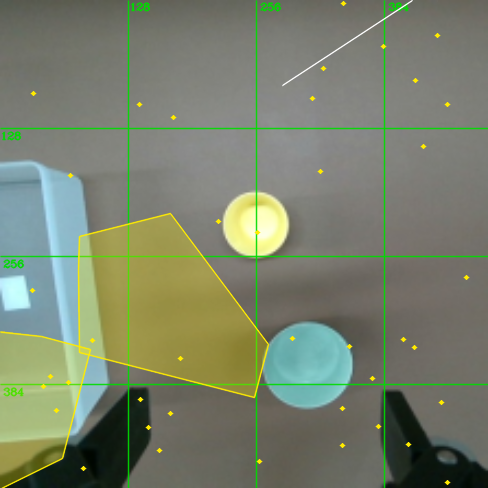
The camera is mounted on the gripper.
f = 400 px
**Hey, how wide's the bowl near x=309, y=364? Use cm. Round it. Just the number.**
12

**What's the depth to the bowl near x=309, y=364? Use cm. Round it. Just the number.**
57

